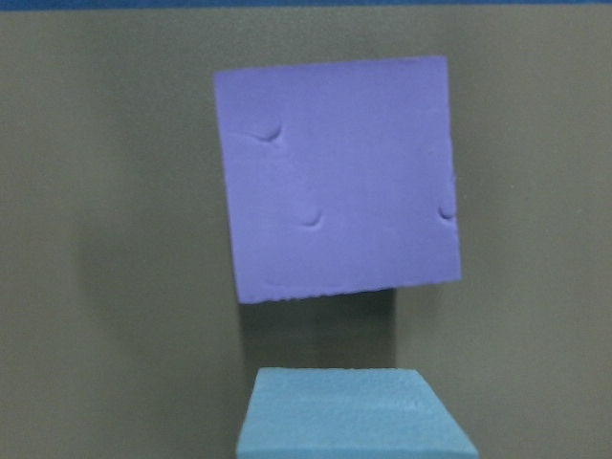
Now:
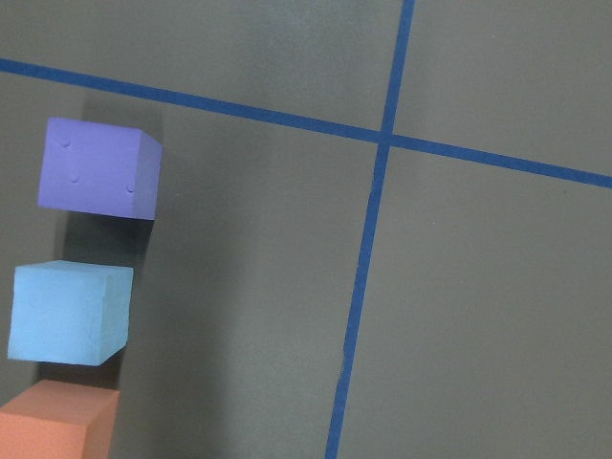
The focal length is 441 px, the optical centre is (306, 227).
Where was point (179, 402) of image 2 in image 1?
out of view
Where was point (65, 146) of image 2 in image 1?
[270, 140]
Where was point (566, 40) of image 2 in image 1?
out of view
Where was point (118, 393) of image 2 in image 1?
out of view
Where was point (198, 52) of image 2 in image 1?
out of view
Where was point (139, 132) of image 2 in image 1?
[442, 63]
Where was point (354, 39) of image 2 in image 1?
out of view
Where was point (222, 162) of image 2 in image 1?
[506, 106]
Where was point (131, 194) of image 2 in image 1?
[451, 224]
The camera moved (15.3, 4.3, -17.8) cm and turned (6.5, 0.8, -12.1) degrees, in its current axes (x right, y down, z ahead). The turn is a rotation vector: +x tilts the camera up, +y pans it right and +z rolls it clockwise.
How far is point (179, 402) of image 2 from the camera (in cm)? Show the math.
Same point in image 1: out of view, so can't triangulate
Estimated depth ≈ 35.8 cm
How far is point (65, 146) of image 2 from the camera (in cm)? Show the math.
Same point in image 1: (270, 140)
Lens distortion: small
Without the rotation = (270, 140) rotated by (-6.5, -0.8, 12.1) degrees = (278, 185)
Parallax in x = 278 - 65 = 213 px
Pixels from centre = 278 - 306 = -28 px
Depth = (focal length × move right - pixels from centre × move ahead) / parallax = (441 × 15.3 - (-28) × (-17.8)) / 213 = (6747.3 - 498.4) / 213 = 6248.9 / 213 = 29.3 cm
